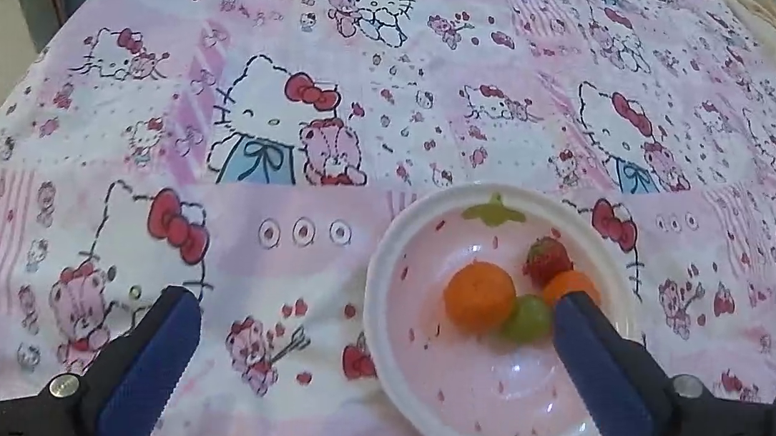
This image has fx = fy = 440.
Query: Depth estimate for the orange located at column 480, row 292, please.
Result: Roughly 24.9 cm.
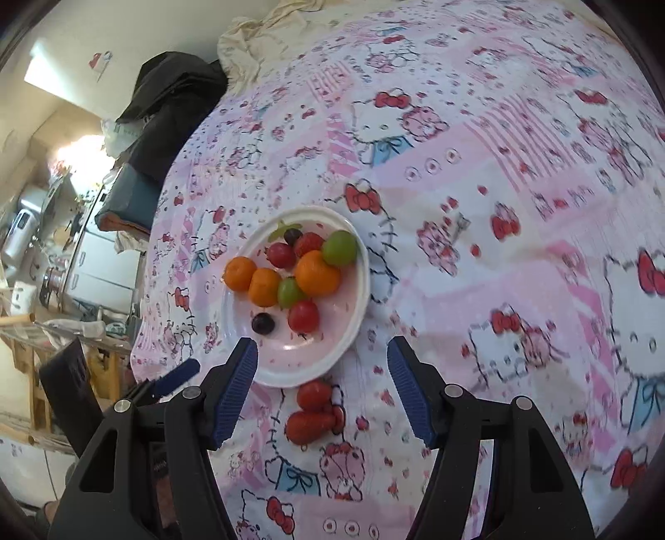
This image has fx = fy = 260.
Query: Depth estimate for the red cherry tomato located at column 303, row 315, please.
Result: Roughly 24.2 cm.
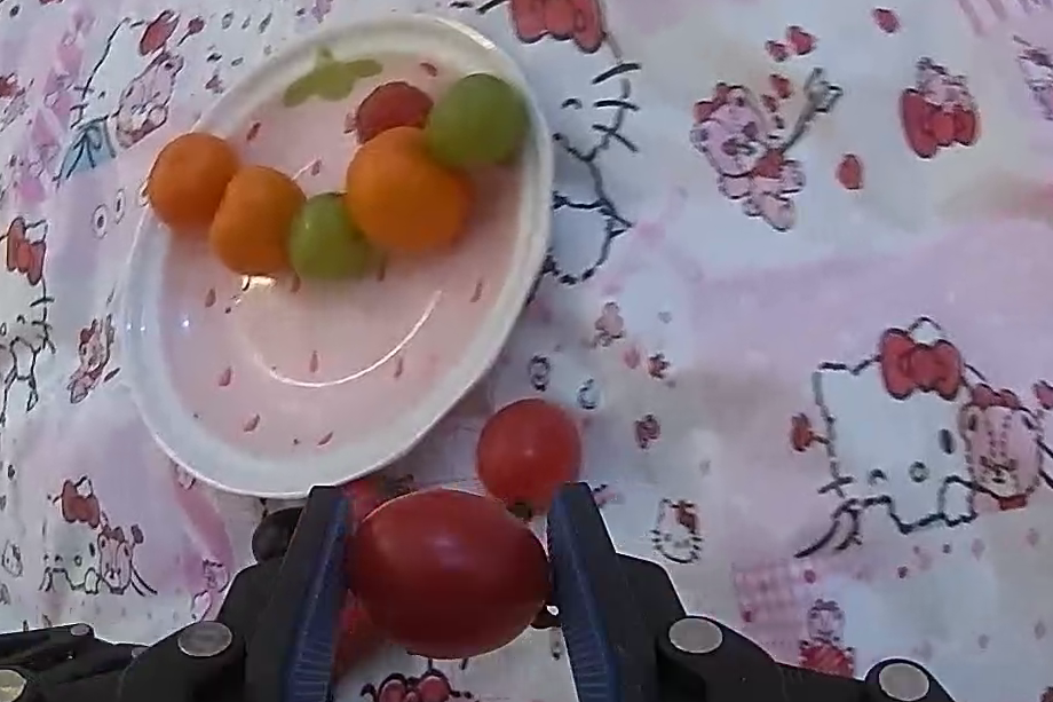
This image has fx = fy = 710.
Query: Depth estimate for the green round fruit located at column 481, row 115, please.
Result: Roughly 21.9 cm.
